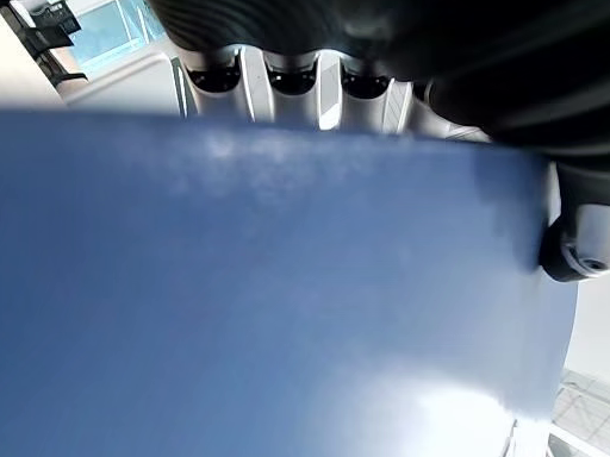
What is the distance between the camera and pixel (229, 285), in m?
0.066 m
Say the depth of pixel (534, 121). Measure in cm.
6.8 cm
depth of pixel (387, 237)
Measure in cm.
7.7 cm
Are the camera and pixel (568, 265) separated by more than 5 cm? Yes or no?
Yes
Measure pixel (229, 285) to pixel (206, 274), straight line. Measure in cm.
0.4 cm
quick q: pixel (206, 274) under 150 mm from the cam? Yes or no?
Yes
